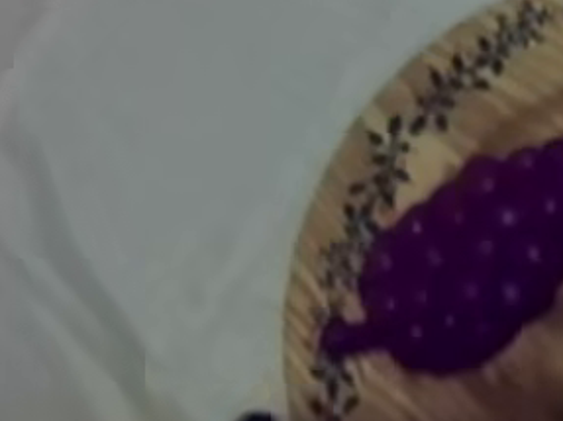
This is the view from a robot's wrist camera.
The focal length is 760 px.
<question>Order the spot at x=456, y=390 and the spot at x=393, y=73 by distance to the camera: which is closest?</question>
<answer>The spot at x=456, y=390.</answer>
<question>Distance of the spot at x=40, y=128 from the lens in centimetres? A rough figure will do.</question>
<answer>Around 45 cm.</answer>
<question>What is the distance between the camera and the spot at x=318, y=269 in centimetres? A rough figure will do.</question>
<answer>Around 35 cm.</answer>
